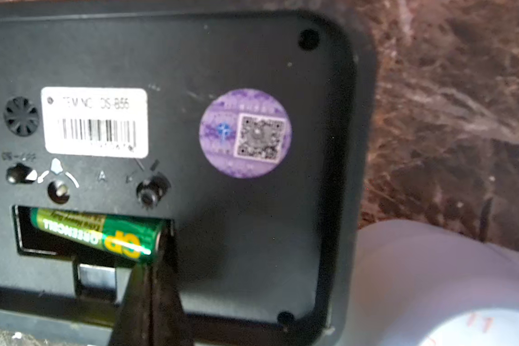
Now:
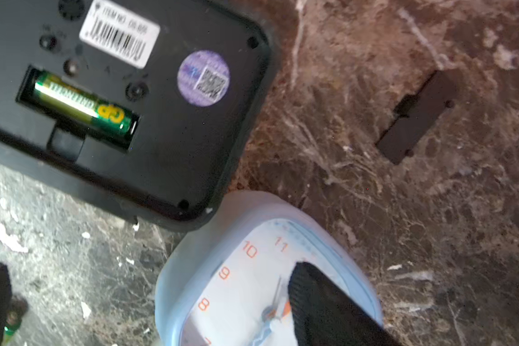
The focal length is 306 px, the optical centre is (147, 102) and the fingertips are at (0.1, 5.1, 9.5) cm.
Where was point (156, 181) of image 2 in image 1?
[231, 297]
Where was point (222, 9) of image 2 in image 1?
[230, 15]
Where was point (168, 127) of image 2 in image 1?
[221, 222]
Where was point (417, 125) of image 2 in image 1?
out of view
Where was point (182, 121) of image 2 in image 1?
[238, 206]
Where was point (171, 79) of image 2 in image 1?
[194, 154]
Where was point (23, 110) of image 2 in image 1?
[32, 260]
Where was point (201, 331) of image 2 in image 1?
out of view
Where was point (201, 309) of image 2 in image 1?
out of view
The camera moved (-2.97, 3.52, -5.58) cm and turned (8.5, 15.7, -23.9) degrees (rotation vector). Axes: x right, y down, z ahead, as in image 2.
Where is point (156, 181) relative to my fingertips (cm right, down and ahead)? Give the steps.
In image 1: (231, 297)
Lens distortion: small
With the camera's turn undone = (231, 297) rotated by (-8.5, -15.7, 23.9) degrees = (47, 369)
Shift in y = 369 - 181 = 188 px
Pixels from centre = 369 - 102 = 267 px
Depth = (focal length * move down - pixels from centre * move ahead) / shift = (306 * 3.52 - 267 * (-5.58)) / 188 = (1077.12 - (-1489.86)) / 188 = 2566.98 / 188 = 13.7 cm
Right of the camera ~ 0.4 cm
Down from the camera ~ 3.3 cm
From the fingertips = (right, down, depth) - fingertips = (0.4, 3.3, 13.7) - (0.1, 5.1, 9.5) = (0.3, -1.8, 4.2) cm
Between the fingers? no
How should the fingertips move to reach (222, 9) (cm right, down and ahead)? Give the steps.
In image 1: (230, 15)
Lens distortion: small
With the camera's turn undone = (230, 15) rotated by (-8.5, -15.7, 23.9) degrees = (162, 86)
Shift in y = 86 - 9 = 77 px
Pixels from centre = 86 - 102 = -16 px
Depth = (focal length * move down - pixels from centre * move ahead) / shift = (306 * 3.52 - (-16) * (-5.58)) / 77 = (1077.12 - 89.28) / 77 = 987.84 / 77 = 12.8 cm
Right of the camera ~ 3.2 cm
Down from the camera ~ -3.7 cm
From the fingertips = (right, down, depth) - fingertips = (3.2, -3.7, 12.8) - (0.1, 5.1, 9.5) = (3.1, -8.8, 3.3) cm
Between the fingers? no
